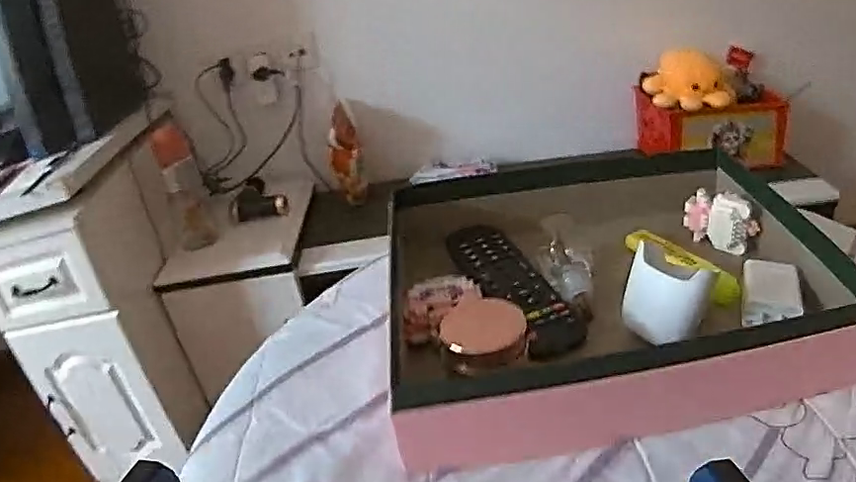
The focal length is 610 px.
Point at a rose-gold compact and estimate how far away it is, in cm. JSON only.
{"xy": [479, 333], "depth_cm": 30.6}
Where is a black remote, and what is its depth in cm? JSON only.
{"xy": [479, 248], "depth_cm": 44.1}
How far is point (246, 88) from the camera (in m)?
1.29
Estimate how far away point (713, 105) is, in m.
1.16
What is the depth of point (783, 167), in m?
1.24
